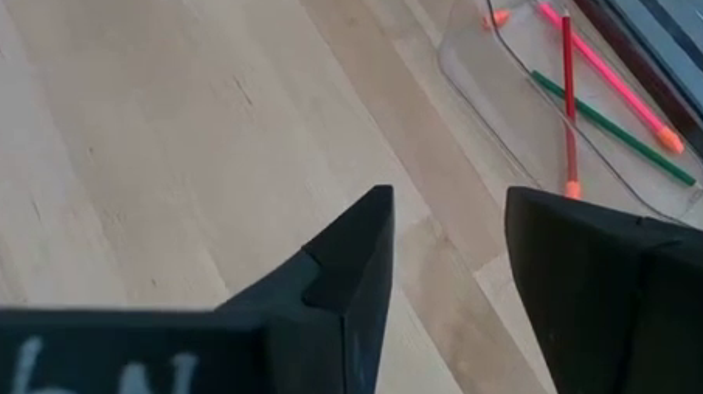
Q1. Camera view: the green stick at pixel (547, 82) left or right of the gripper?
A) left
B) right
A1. B

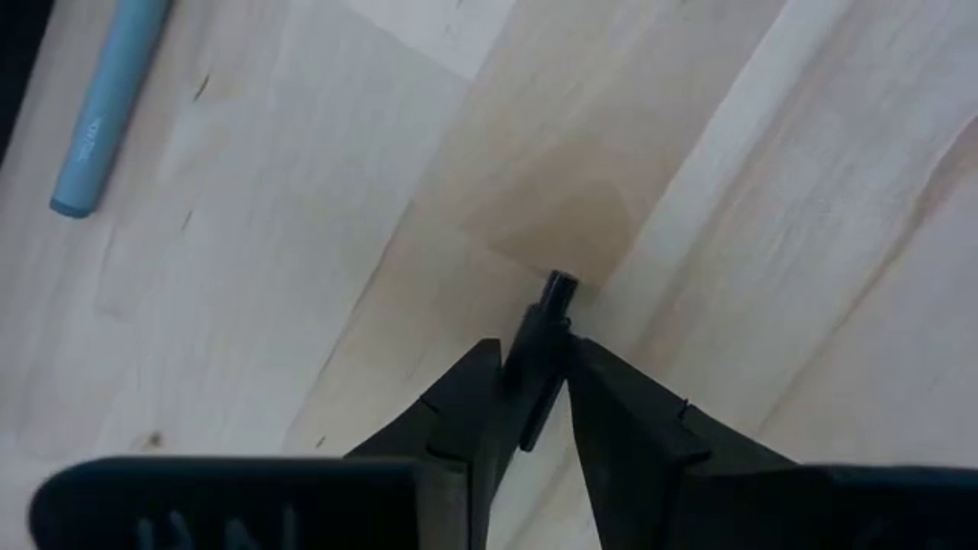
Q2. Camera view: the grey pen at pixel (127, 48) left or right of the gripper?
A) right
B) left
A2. B

